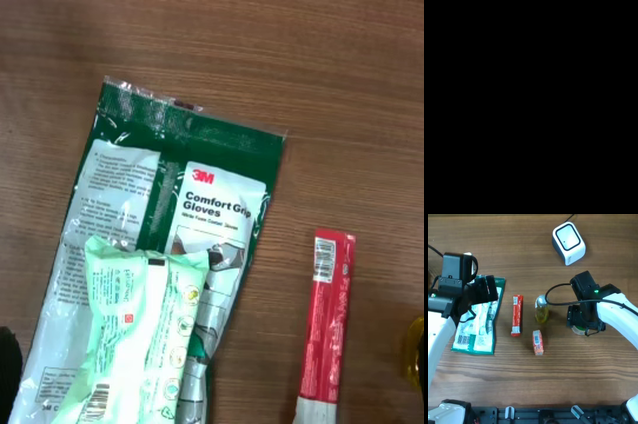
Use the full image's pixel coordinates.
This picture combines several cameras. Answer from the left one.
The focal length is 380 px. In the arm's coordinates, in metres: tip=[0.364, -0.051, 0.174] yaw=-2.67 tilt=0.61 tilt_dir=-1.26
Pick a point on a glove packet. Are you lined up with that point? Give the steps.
Glove packet: pixel (197, 212)
Spot straight below the gripper: (192, 299)
Offset right in the picture ≈ 0.004 m
Offset up in the picture ≈ 0.058 m
Picture right, in the arm's axes = (cos(yaw), sin(yaw)) = (cos(-2.67), sin(-2.67)) = (-0.891, -0.454)
Picture up, in the arm's axes = (-sin(yaw), cos(yaw)) = (0.454, -0.891)
Move = offset right × picture right + offset up × picture up = 0.004 × (-0.891, -0.454) + 0.058 × (0.454, -0.891) = (0.023, -0.053) m
Goal = tip + move = (0.364, -0.051) + (0.023, -0.053) = (0.387, -0.104) m
Length of the move = √(0.023² + (-0.053)²) = 0.058 m
Lined up (within 0.02 m)? 0.058 ≥ 0.02, so no
